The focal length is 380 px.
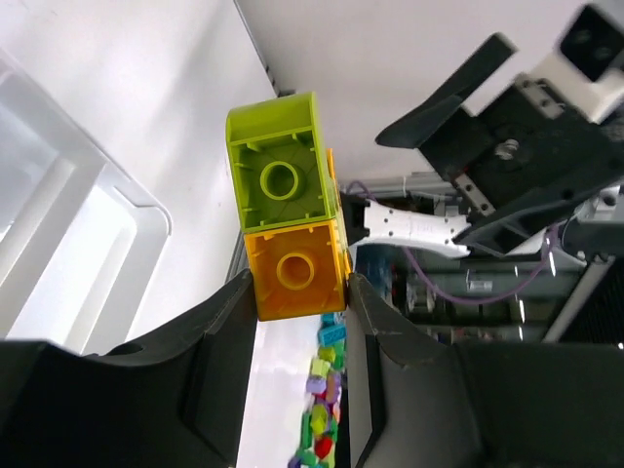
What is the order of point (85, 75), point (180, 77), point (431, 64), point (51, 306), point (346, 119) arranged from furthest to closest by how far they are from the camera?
point (346, 119), point (431, 64), point (180, 77), point (85, 75), point (51, 306)

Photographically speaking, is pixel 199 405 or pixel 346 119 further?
pixel 346 119

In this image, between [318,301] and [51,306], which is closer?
[318,301]

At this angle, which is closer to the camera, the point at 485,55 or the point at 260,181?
the point at 260,181

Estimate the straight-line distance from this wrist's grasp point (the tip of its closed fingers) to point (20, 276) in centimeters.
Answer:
21.6

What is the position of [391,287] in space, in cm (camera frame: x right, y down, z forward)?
(99.8, 62.2, 481.9)

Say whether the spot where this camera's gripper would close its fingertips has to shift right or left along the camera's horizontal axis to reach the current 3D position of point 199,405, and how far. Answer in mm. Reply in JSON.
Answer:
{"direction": "left", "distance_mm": 17}

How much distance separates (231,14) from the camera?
538 millimetres

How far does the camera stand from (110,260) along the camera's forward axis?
0.32 metres

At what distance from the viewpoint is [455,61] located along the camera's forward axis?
64.8 cm

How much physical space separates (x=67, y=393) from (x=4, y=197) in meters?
0.27

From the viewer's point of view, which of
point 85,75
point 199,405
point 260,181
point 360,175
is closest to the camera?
point 199,405

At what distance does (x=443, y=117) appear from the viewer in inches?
11.42

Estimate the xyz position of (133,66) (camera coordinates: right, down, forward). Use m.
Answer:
(-0.170, -0.162, 0.359)

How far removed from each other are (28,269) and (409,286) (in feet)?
16.34

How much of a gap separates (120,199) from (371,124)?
1.946ft

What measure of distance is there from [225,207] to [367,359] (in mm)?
455

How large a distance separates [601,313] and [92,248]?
18.299 ft

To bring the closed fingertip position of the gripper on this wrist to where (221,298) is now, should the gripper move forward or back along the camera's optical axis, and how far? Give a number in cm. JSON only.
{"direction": "back", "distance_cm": 3.8}

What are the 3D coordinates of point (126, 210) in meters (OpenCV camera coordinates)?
(-0.165, -0.024, 0.338)

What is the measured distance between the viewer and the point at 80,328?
0.967 feet

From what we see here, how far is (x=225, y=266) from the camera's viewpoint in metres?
0.51

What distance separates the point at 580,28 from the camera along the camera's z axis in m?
0.25

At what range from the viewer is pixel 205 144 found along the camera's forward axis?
18.42 inches

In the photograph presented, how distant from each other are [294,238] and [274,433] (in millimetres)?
585

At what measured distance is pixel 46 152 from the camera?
273 millimetres

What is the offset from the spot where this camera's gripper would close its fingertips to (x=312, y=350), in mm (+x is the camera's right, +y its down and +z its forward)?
(7, 223, 665)
